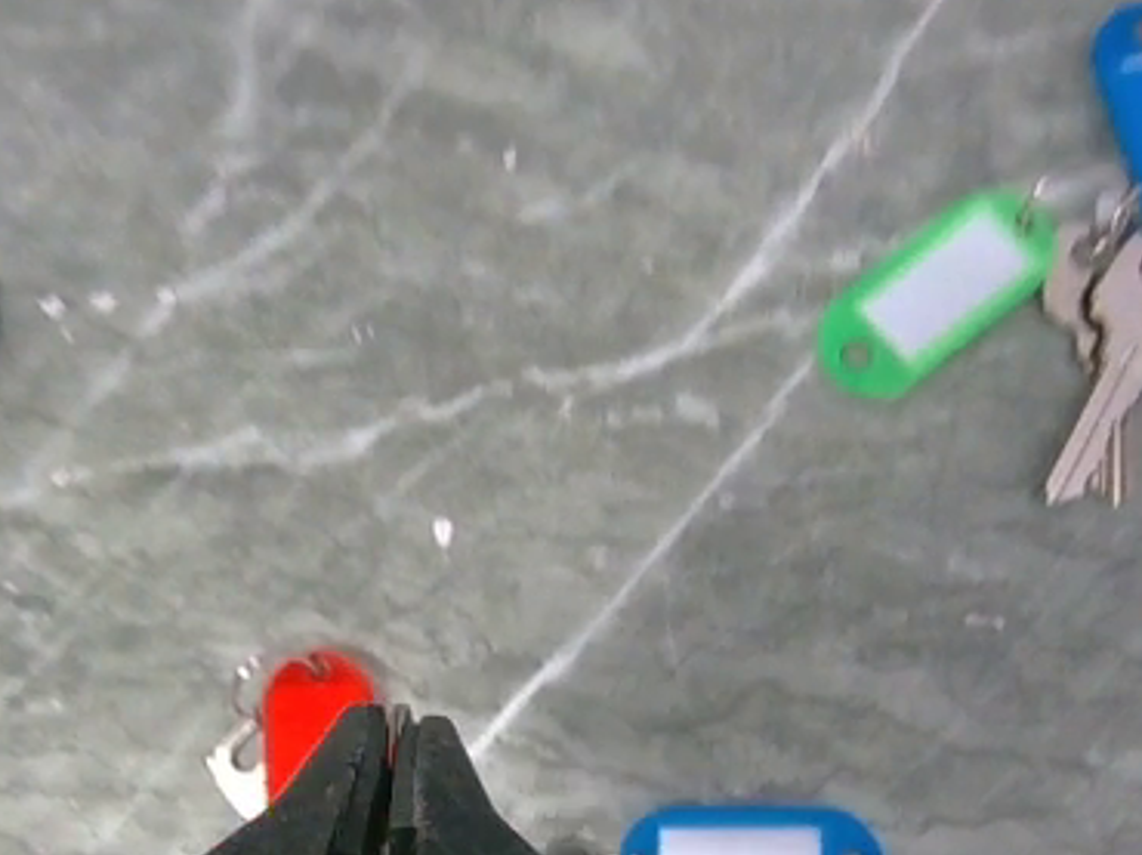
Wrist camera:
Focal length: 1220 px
Would cropping away the left half of this picture keep the green-tagged key located at (x=973, y=263) in view? yes
To centre the green-tagged key located at (x=973, y=263) by extending the frame, which side should I extend, right or left? right
